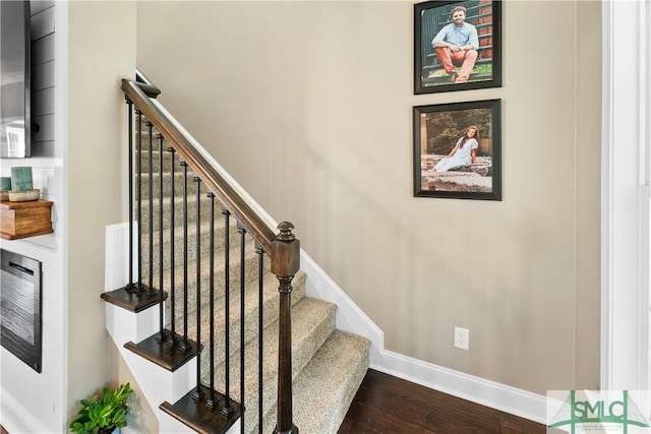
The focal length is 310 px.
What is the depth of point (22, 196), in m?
1.369
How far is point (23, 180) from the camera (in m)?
1.408
